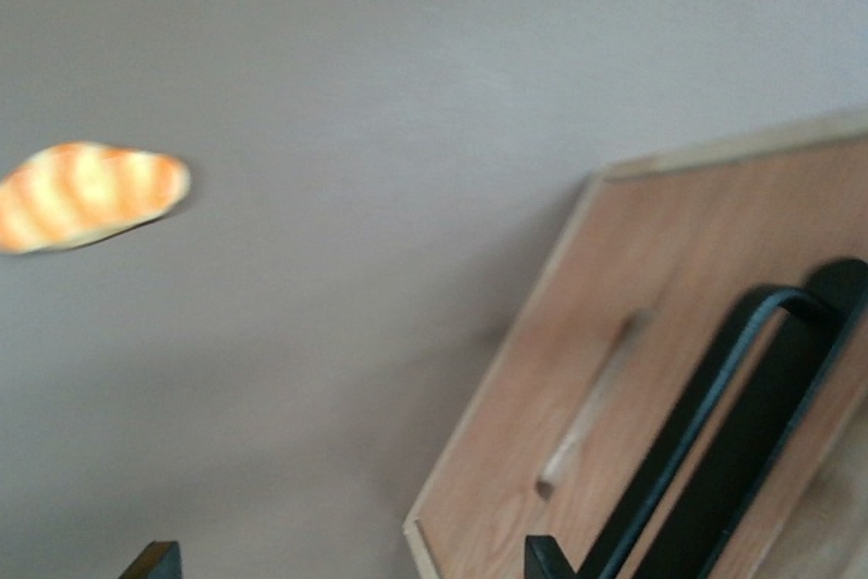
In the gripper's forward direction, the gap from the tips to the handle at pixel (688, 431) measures 46 millimeters.
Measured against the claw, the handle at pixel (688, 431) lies right.
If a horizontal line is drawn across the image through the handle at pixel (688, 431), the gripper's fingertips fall below it.
